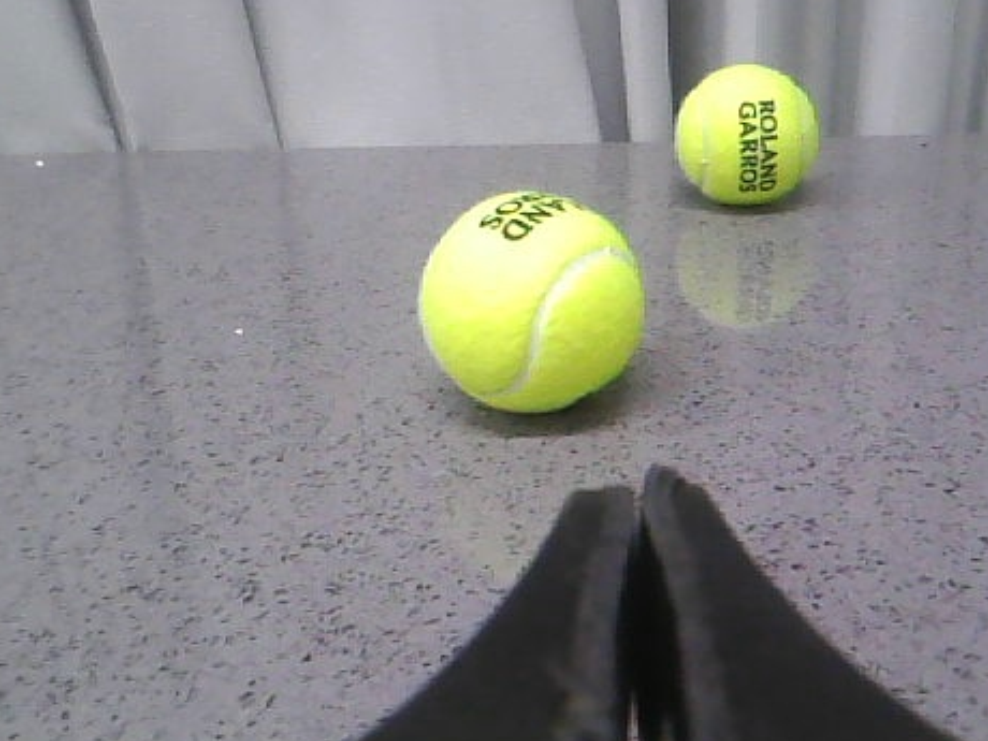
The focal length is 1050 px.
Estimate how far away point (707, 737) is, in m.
0.071
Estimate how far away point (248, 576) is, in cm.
26.0
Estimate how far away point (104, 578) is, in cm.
26.2
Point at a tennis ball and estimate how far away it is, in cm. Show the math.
Position in the image: (531, 284)
Edge pixels: (419, 301), (643, 301)
Size in the image = 643 − 419 = 224 px
Real size ≈ 6.7 cm
Depth = focal length × real size ÷ size in the image = 1050 × 6.7 ÷ 224 = 31.4 cm
